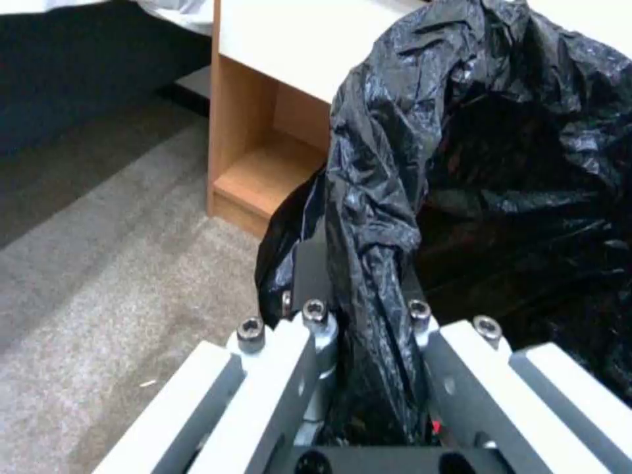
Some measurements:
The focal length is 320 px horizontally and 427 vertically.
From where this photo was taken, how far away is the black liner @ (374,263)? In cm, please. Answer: 9.5 cm.
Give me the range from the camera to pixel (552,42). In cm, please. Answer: 13.8 cm.
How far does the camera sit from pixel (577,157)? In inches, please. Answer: 6.1 in.
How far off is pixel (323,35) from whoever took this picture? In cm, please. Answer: 49.2 cm.
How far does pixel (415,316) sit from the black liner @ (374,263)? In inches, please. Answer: 0.6 in.
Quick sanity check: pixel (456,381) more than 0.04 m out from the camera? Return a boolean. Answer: True
